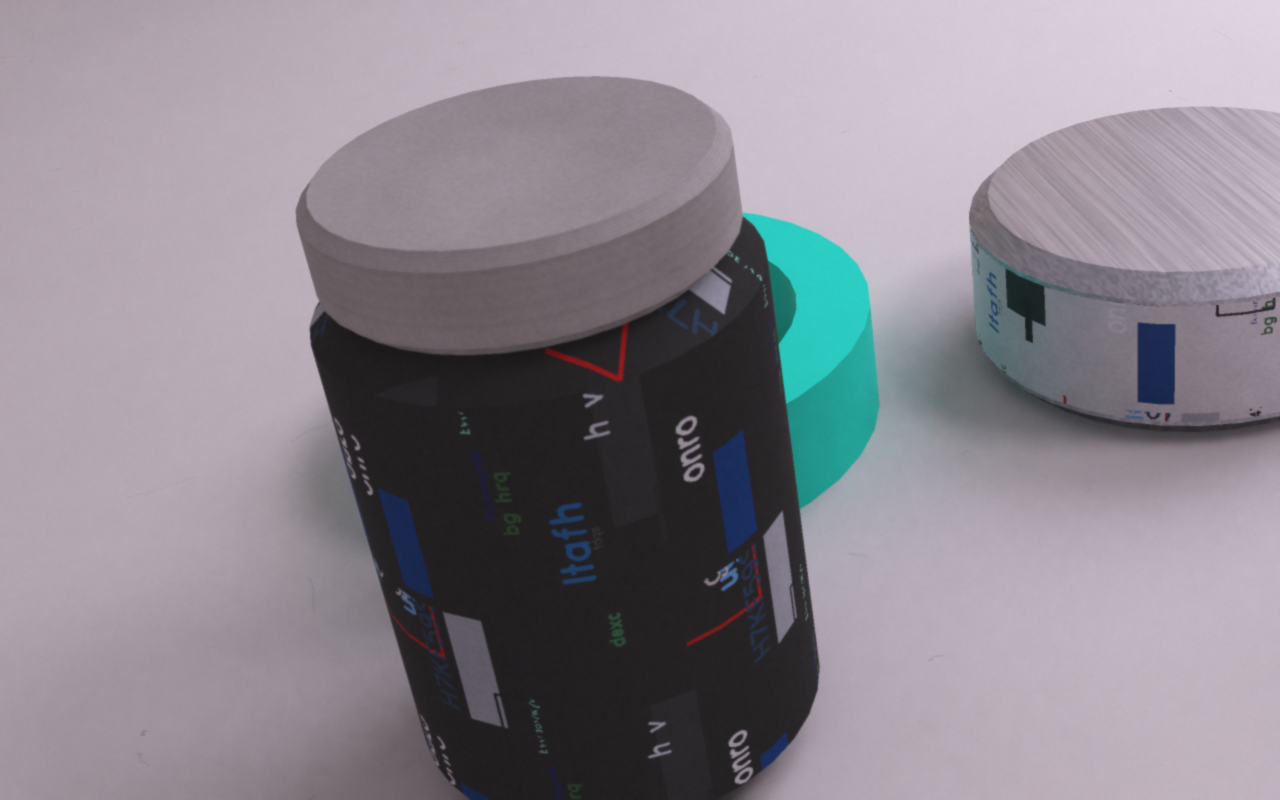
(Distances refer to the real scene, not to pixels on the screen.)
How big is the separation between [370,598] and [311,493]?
4.3 centimetres

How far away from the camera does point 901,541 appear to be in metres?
0.312

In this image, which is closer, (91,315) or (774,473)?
(774,473)

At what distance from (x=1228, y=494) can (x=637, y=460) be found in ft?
0.455

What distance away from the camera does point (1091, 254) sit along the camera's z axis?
0.321 meters

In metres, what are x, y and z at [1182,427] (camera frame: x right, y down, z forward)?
(0.104, 0.005, 0.324)

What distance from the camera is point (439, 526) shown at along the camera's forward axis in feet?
0.751

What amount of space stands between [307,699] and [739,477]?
4.17 inches

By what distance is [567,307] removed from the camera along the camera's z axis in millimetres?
211

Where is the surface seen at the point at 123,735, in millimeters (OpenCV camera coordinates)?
(-91, 59, 298)

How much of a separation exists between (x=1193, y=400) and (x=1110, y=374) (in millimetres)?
16

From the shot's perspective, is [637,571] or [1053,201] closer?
[637,571]

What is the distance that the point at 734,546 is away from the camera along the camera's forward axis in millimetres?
238

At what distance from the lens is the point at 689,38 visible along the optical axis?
0.564 metres

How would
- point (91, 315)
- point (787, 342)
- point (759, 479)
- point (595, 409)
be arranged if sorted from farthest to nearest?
point (91, 315) > point (787, 342) > point (759, 479) > point (595, 409)

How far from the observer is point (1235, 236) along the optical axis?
12.53 inches

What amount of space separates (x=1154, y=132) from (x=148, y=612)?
231 millimetres

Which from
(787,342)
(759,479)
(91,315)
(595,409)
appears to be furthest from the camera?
(91,315)

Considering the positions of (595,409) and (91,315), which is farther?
(91,315)

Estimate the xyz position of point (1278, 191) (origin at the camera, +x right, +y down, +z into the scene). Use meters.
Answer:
(0.125, -0.041, 0.331)

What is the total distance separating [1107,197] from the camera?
34.0 centimetres

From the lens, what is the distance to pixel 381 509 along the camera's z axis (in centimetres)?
23.6

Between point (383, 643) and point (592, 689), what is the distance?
3.20 inches
